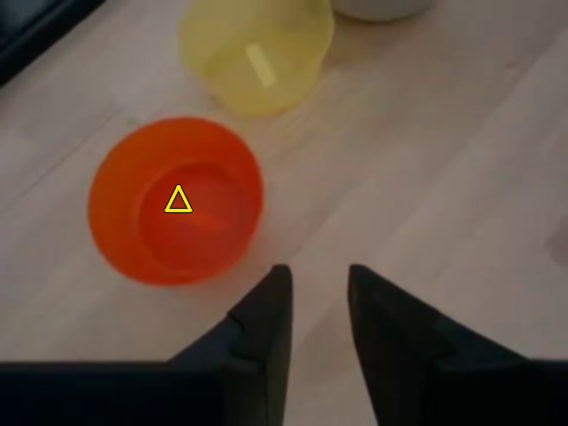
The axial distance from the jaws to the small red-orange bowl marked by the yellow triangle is 8 inches.
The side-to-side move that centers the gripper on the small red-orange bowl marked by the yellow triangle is 4 inches to the left.
